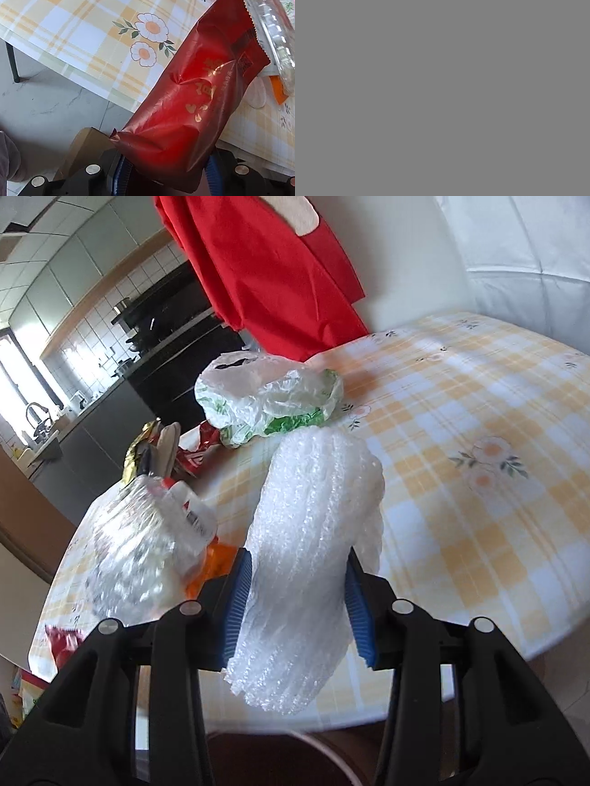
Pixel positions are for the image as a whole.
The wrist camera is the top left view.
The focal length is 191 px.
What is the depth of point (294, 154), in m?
0.274
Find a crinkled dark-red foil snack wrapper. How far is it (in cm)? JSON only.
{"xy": [192, 102], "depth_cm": 8.6}
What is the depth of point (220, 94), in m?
0.088
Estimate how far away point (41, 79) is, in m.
0.539
